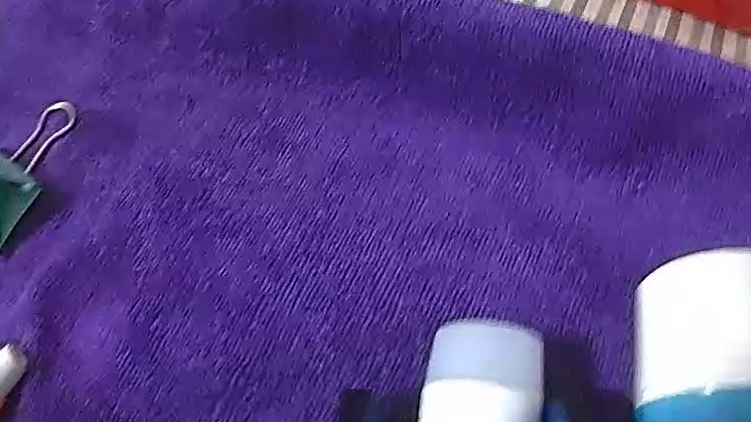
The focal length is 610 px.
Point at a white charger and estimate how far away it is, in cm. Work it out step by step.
Location: (480, 408)
Endpoints: (419, 403), (541, 421)
Span in pixels = sqrt((541 - 419)^2 + (421 - 403)^2) = 123 px
Actual span: about 2.3 cm
Distance = focal length * actual span / span in pixels = 610 * 2.3 / 123 = 11.4 cm
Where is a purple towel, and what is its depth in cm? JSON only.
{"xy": [309, 166], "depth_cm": 15.5}
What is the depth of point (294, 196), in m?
0.152
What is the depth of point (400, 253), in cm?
14.4
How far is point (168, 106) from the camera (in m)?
0.165
